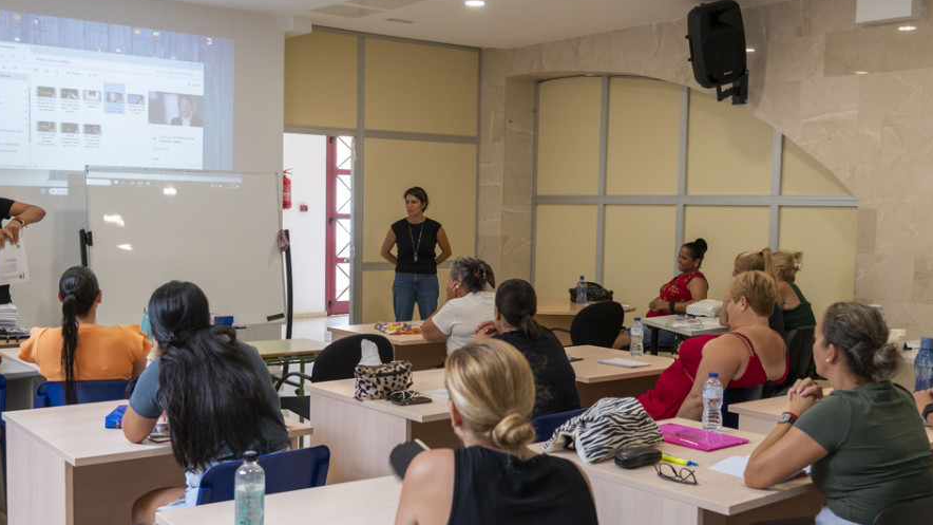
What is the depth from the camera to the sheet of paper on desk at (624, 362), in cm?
508.6
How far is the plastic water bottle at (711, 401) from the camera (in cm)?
361.1
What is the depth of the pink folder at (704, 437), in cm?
326.1
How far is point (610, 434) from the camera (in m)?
3.006
